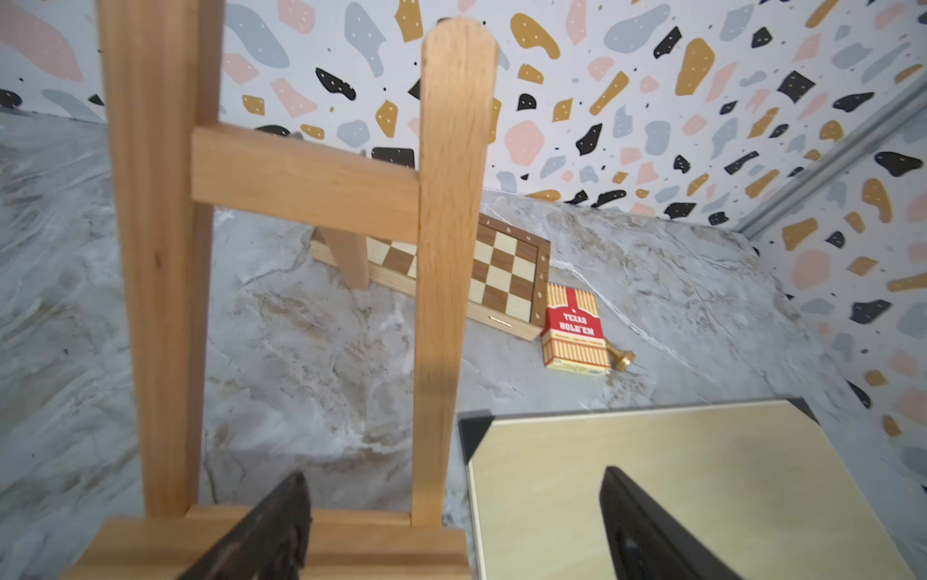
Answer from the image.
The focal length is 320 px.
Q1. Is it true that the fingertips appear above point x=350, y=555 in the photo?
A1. Yes

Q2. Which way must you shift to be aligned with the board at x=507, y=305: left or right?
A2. Right

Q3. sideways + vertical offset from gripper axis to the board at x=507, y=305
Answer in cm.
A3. Right 4.8cm / down 6.4cm

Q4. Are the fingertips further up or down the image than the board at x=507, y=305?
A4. Down

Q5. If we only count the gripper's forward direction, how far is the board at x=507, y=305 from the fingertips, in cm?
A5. 22.2cm

